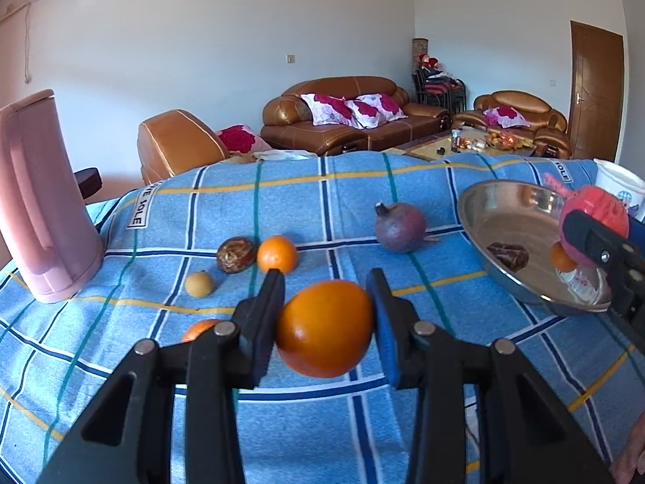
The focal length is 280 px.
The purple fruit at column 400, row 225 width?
About 0.051 meters
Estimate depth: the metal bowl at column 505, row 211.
About 0.297 meters
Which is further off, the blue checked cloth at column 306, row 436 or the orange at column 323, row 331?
The blue checked cloth
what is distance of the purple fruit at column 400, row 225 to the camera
About 0.247 meters
